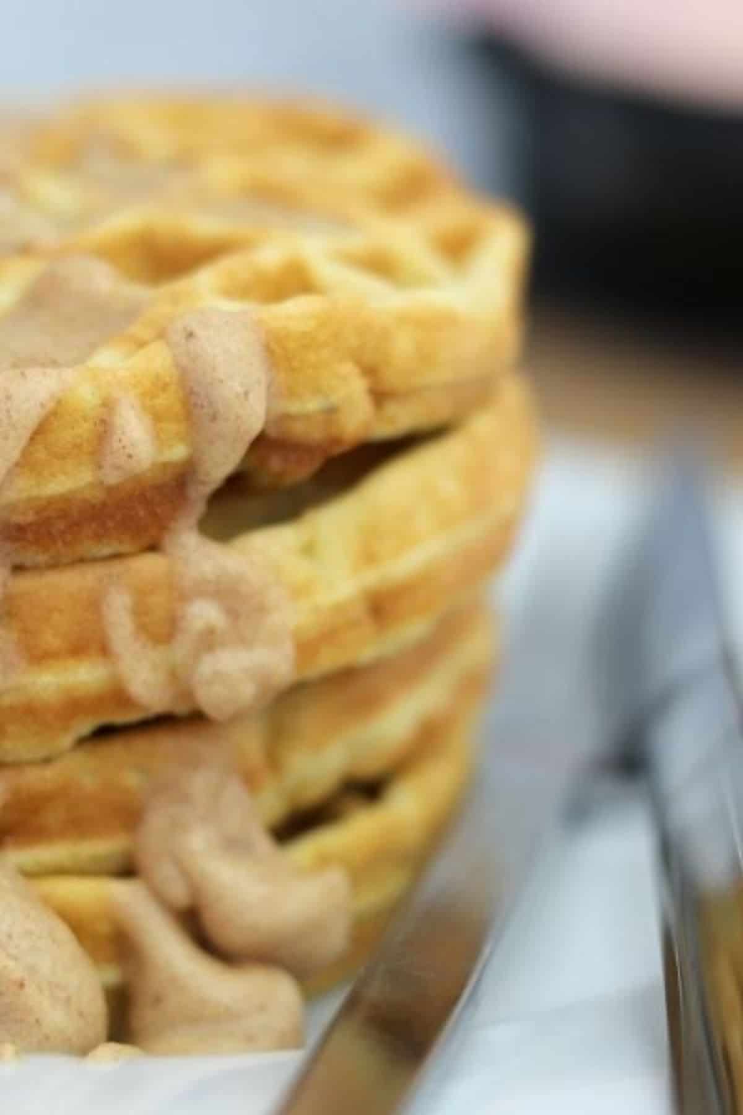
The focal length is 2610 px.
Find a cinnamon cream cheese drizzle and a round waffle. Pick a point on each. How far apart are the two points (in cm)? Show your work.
Cinnamon cream cheese drizzle: pixel (204, 570), depth ≈ 34.5 cm
Round waffle: pixel (332, 840), depth ≈ 37.2 cm
Offset in the image plane ≈ 4.2 cm
Depth offset = 37.2 − 34.5 = 2.7 cm
Total distance = √(offset in the image plane² + depth offset²) = √(4.2² + 2.7²) = 5.0 cm
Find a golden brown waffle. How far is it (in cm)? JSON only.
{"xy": [232, 161], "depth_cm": 44.6}
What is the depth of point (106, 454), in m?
0.336
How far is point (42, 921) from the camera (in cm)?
33.6
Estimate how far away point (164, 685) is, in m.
0.344
